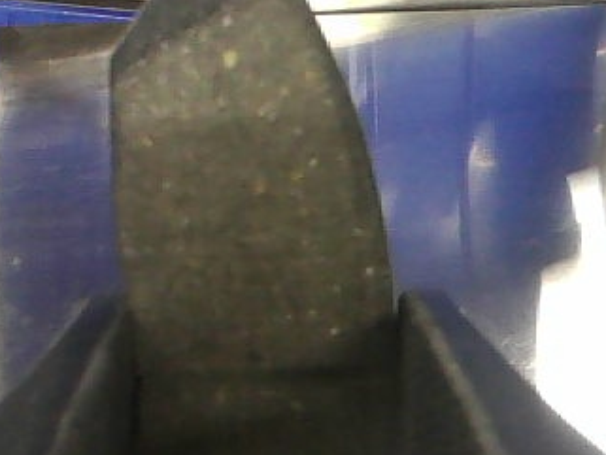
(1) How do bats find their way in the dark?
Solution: Many bats use echolocation, listening for the echoes of their own calls.
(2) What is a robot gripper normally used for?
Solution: Grasping and holding objects
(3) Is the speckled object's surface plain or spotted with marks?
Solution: It is spotted with small light flecks.
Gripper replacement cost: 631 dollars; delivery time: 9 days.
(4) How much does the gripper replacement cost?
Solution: 631 dollars
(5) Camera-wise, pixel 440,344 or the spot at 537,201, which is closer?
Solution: pixel 440,344
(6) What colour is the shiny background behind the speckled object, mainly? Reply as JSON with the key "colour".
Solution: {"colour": "blue"}
